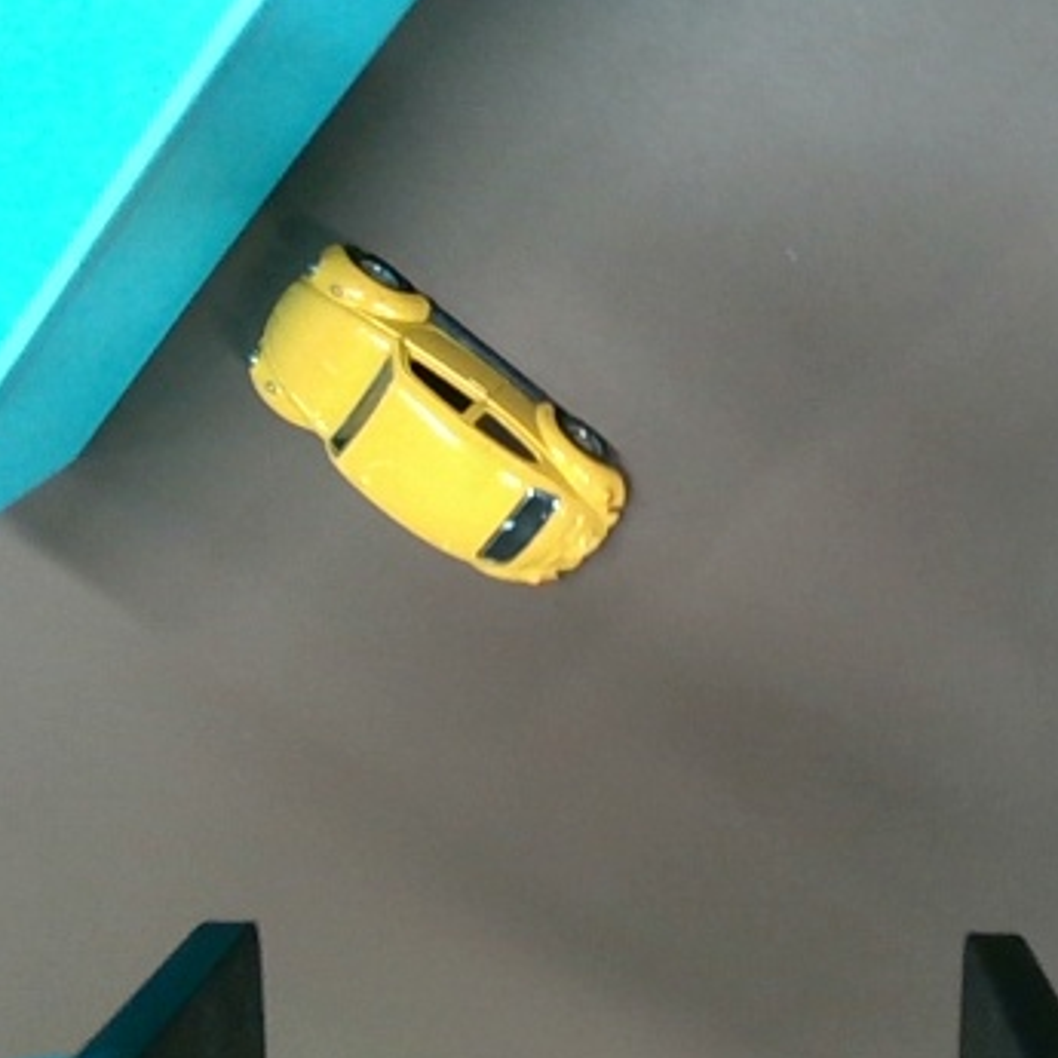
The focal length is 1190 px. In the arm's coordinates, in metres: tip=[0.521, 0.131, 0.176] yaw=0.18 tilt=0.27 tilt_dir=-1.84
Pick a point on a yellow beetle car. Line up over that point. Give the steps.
Yellow beetle car: pixel (440, 430)
Where the gripper would land: (729, 559)
Gap right in the image ≈ -0.069 m
Gap up in the image ≈ 0.045 m
Image right, in the arm's axes = (cos(yaw), sin(yaw)) = (cos(0.18), sin(0.18)) = (0.984, 0.179)
Image up, in the arm's axes = (-sin(yaw), cos(yaw)) = (-0.179, 0.984)
Move = gap right × image right + gap up × image up = -0.069 × (0.984, 0.179) + 0.045 × (-0.179, 0.984) = (-0.076, 0.032) m
Goal = tip + move = (0.521, 0.131) + (-0.076, 0.032) = (0.445, 0.163) m
Distance to move = √((-0.076)² + 0.032²) = 0.082 m
Lined up before the move (within 0.02 m)? 0.082 ≥ 0.02, so no
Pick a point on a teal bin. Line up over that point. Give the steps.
Teal bin: pixel (23, 44)
Where the gripper would land: (729, 559)
Gap right in the image ≈ -0.185 m
Gap up in the image ≈ 0.141 m
Image right, in the arm's axes = (cos(yaw), sin(yaw)) = (cos(0.18), sin(0.18)) = (0.984, 0.179)
Image up, in the arm's axes = (-sin(yaw), cos(yaw)) = (-0.179, 0.984)
Move = gap right × image right + gap up × image up = -0.185 × (0.984, 0.179) + 0.141 × (-0.179, 0.984) = (-0.207, 0.106) m
Goal = tip + move = (0.521, 0.131) + (-0.207, 0.106) = (0.314, 0.237) m
Distance to move = √((-0.207)² + 0.106²) = 0.233 m
Lined up before the move (within 0.02 m)? 0.233 ≥ 0.02, so no
